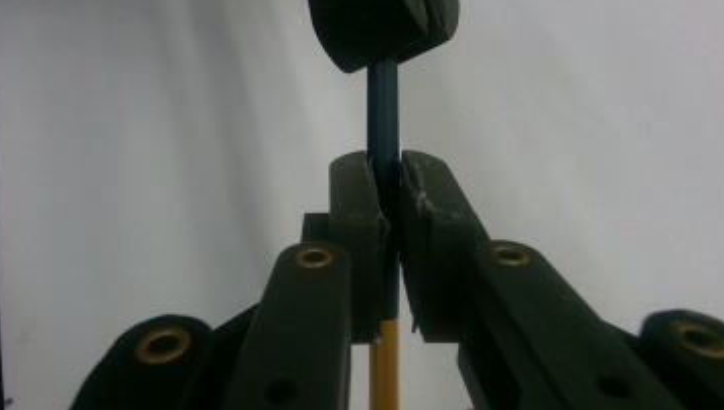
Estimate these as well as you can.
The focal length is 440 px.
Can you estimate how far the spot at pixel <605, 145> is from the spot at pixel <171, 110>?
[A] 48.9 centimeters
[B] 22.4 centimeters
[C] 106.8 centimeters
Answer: [B] 22.4 centimeters
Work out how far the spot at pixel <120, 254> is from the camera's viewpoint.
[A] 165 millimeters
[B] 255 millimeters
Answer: [A] 165 millimeters
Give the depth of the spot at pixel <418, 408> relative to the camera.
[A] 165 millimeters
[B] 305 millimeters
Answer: [A] 165 millimeters
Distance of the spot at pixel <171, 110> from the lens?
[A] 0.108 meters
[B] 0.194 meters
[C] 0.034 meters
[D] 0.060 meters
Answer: [B] 0.194 meters
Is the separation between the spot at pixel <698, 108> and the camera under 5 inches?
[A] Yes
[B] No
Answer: [B] No
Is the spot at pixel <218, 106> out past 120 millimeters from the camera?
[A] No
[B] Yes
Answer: [B] Yes
